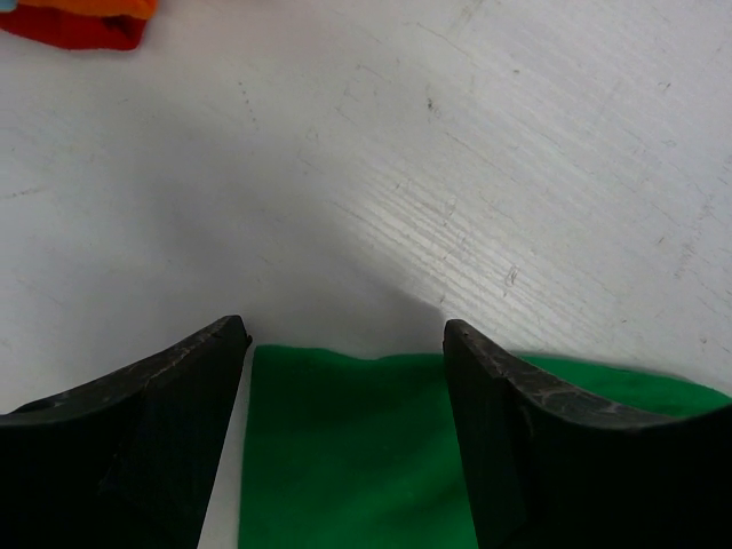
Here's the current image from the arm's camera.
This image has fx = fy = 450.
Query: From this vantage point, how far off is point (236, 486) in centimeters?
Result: 15.9
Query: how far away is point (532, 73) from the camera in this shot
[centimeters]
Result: 15.0
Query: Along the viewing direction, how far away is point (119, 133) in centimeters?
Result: 14.2
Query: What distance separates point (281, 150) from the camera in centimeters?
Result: 14.7
